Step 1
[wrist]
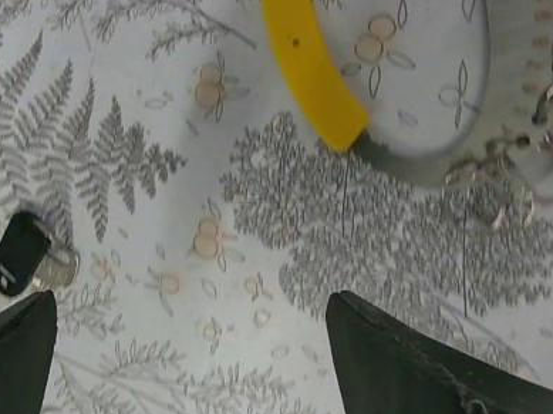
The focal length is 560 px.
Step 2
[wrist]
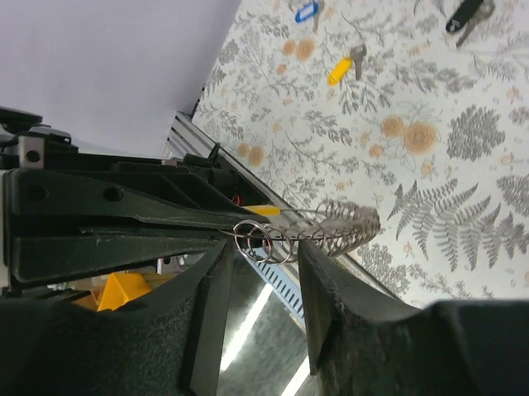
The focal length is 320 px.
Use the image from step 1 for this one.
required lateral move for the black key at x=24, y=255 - left
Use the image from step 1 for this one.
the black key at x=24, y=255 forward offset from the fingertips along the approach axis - 0.07 meters
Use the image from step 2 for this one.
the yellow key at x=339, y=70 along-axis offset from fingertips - 0.39 meters
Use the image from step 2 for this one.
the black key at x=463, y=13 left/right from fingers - right 0.23 meters
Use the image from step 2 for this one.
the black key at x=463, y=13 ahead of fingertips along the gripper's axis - 0.33 meters
